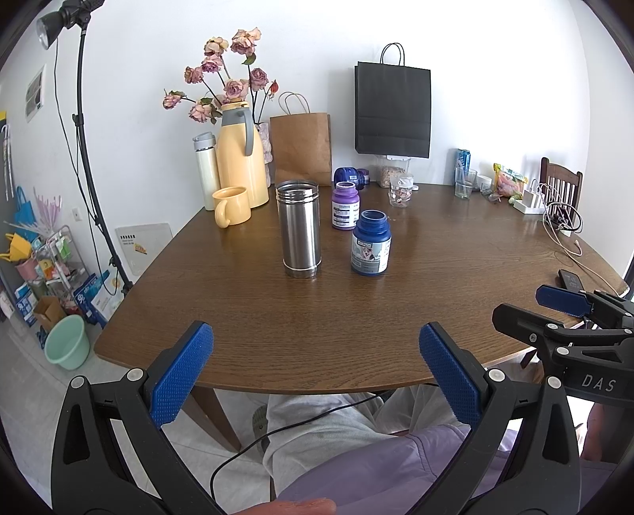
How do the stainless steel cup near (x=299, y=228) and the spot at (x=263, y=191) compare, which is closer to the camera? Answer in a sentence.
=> That would be the stainless steel cup near (x=299, y=228).
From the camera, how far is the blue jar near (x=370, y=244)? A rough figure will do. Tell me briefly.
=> 366 millimetres or so.
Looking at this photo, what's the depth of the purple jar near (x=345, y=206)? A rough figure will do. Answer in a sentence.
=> That's 514 millimetres.
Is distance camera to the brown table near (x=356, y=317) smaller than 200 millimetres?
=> No.
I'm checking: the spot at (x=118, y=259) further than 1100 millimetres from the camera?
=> No.
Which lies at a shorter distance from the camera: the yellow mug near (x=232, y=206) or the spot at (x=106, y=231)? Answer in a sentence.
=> Pretty sure it's the yellow mug near (x=232, y=206).
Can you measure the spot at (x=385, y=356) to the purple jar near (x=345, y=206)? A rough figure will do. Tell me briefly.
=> About 334 millimetres.
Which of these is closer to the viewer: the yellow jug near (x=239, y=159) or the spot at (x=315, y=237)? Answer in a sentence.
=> It looks like the spot at (x=315, y=237) is nearer.
